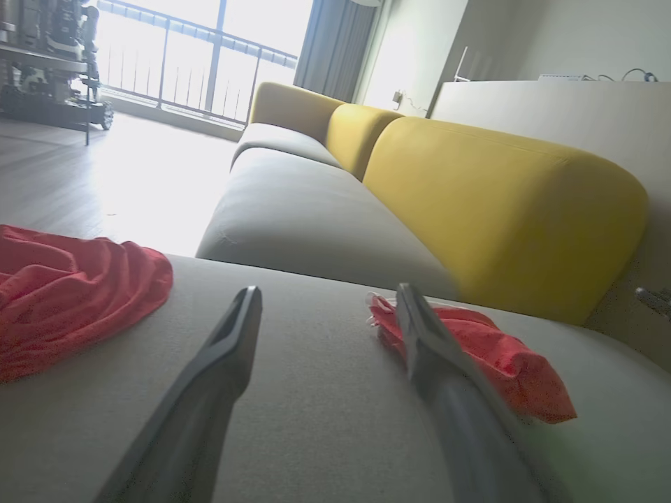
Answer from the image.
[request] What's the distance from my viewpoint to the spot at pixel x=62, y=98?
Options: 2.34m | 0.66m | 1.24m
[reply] 2.34m
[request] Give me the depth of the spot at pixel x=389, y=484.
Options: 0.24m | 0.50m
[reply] 0.24m
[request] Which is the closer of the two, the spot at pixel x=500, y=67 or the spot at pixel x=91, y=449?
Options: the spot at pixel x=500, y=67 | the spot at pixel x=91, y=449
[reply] the spot at pixel x=91, y=449
